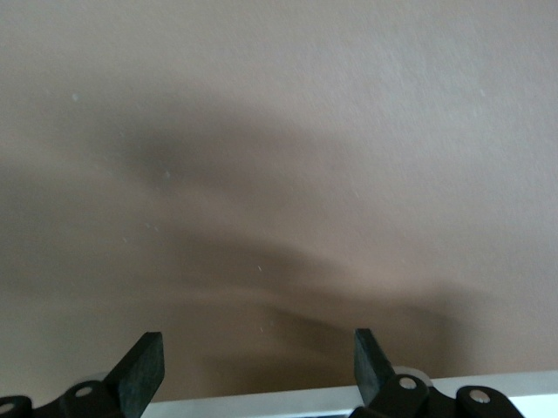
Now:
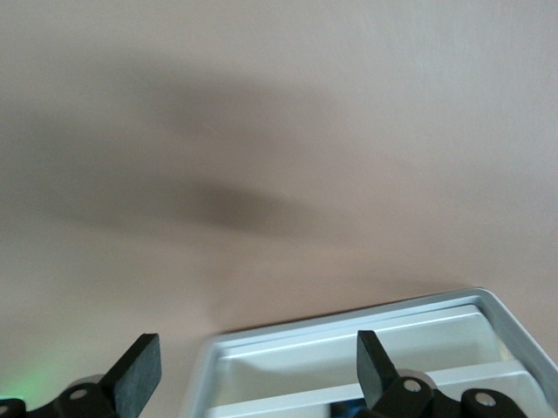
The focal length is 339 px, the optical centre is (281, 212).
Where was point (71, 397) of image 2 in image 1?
on the gripper
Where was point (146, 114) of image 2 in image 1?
[89, 152]
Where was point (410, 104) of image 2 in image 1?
[438, 177]
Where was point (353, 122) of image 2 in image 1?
[362, 192]
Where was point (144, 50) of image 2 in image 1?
[94, 69]
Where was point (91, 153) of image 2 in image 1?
[10, 194]
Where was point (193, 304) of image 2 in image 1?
hidden
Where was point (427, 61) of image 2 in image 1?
[466, 125]
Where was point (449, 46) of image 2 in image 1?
[495, 109]
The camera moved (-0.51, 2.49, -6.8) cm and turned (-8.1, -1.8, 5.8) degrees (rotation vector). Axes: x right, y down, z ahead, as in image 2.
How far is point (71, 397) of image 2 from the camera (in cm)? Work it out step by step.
Same point in image 1: it moves with the camera, so can't triangulate
Depth ≈ 10.1 cm
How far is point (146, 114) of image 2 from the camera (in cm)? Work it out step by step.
Same point in image 1: (89, 152)
Lens distortion: small
Without the rotation = (89, 152) rotated by (8.1, 1.8, -5.8) degrees = (90, 122)
Parallax in x = 90 - 146 = -56 px
Pixels from centre = 90 - 281 = -191 px
Depth = (focal length × move right - pixels from centre × move ahead) / parallax = (339 × (-0.51) - (-191) × (-6.8)) / (-56) = (-172.89 - 1298.8) / (-56) = -1471.69 / (-56) = 26.3 cm
